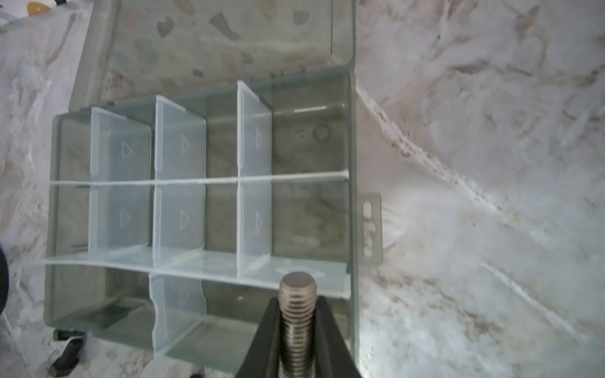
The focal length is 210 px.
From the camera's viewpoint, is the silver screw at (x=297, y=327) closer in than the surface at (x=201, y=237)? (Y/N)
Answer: Y
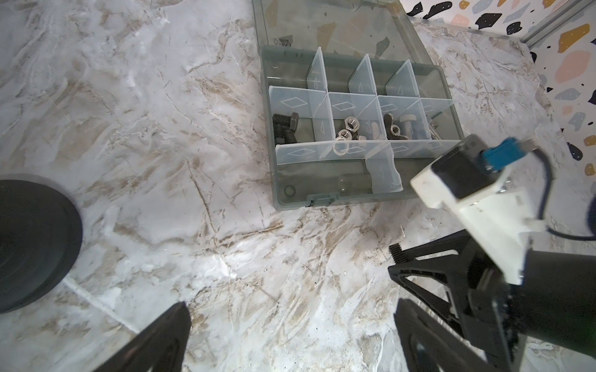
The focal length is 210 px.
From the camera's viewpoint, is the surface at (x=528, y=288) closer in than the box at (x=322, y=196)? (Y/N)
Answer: Y
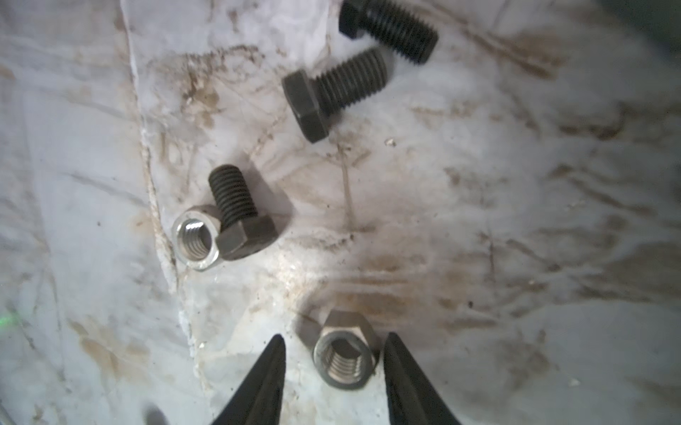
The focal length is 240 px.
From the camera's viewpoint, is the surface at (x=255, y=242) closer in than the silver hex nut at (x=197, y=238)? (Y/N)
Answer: Y
